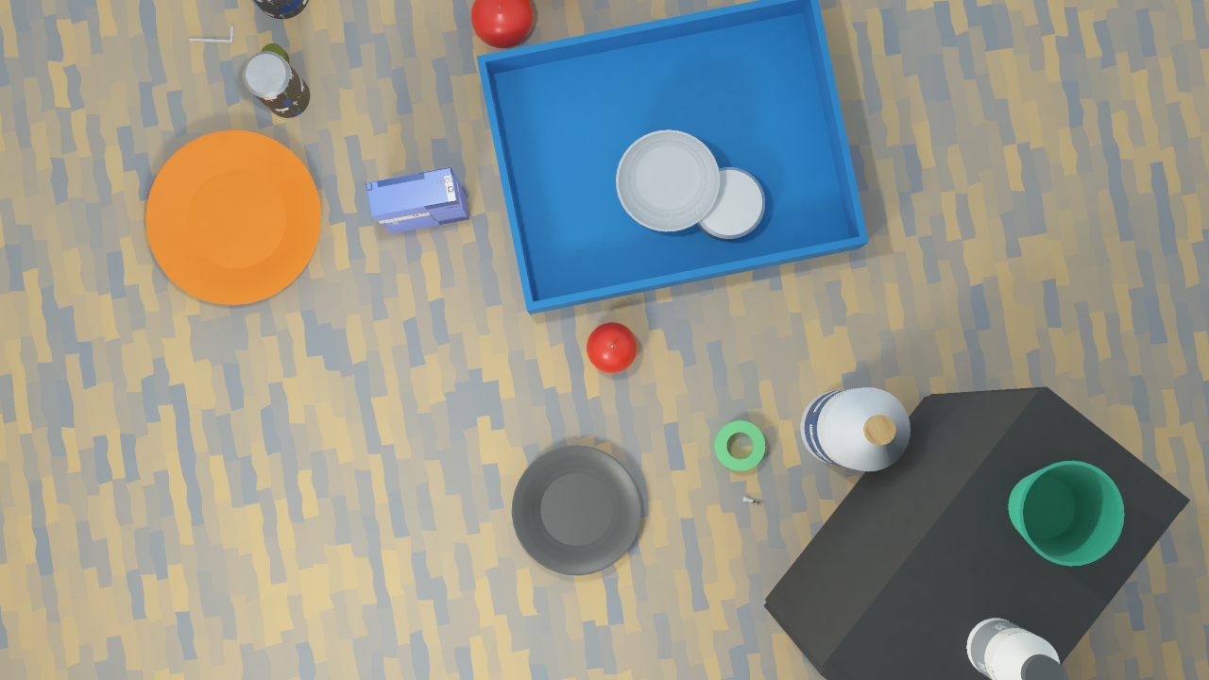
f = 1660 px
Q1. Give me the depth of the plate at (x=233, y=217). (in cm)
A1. ~198 cm

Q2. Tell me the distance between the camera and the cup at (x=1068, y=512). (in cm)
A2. ~144 cm

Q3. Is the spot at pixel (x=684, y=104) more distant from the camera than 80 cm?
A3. yes

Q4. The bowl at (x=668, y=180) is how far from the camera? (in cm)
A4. ~194 cm

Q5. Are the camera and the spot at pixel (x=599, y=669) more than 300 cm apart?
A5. no

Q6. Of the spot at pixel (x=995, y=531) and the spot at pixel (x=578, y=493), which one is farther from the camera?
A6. the spot at pixel (x=578, y=493)

